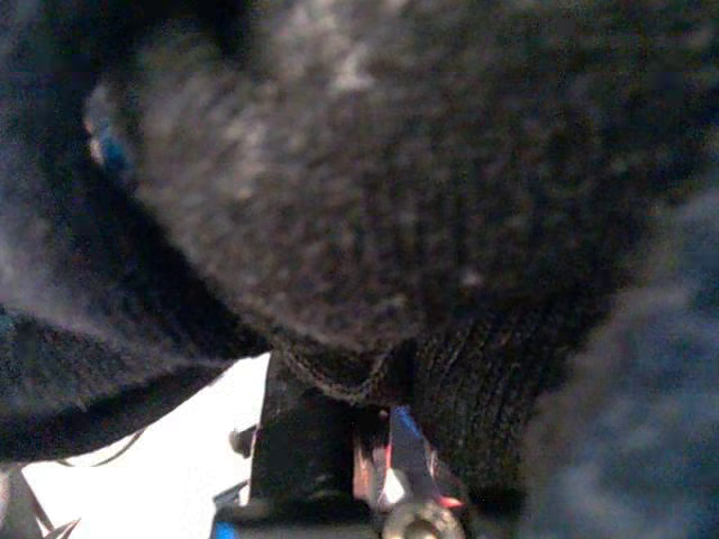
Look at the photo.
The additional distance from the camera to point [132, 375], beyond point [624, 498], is 30 millimeters.
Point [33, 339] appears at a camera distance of 66 millimeters.
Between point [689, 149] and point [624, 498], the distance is 32 millimeters.
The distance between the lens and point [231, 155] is 47 millimeters.
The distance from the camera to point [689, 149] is 36 millimeters.
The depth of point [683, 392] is 35 millimeters.
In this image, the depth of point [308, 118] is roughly 47 millimeters.
